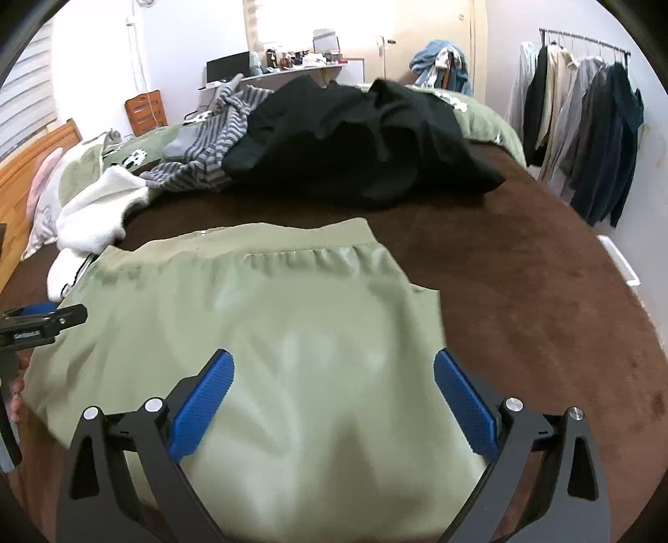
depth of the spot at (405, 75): 154.9 cm
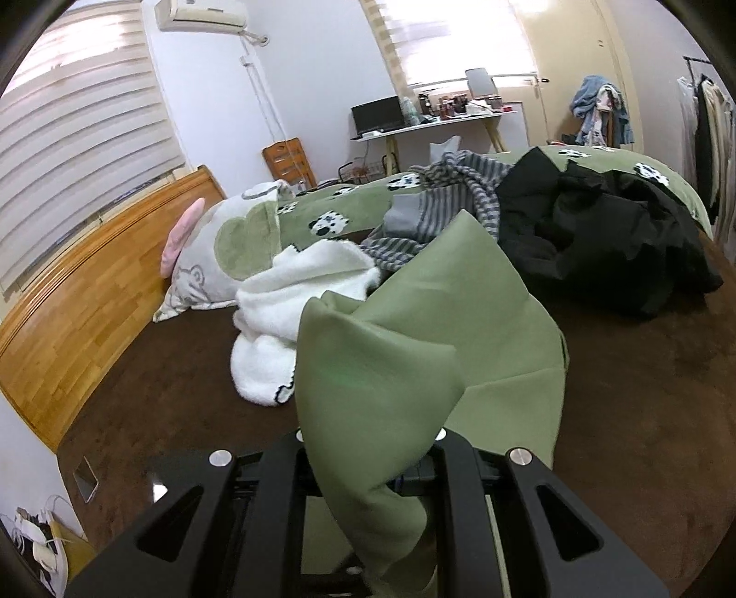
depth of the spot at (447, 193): 59.5 cm
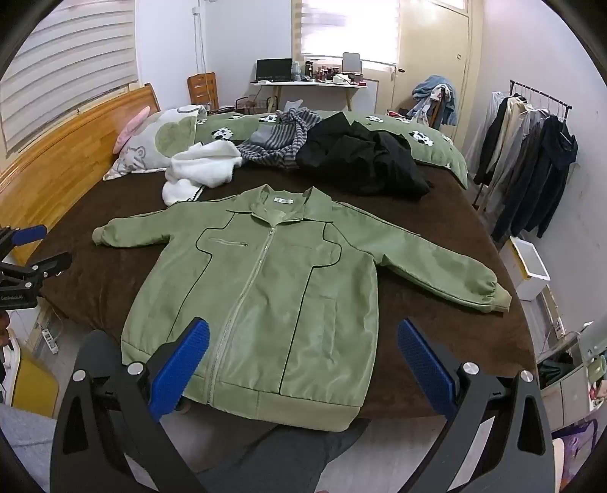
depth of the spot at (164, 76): 134.1 cm
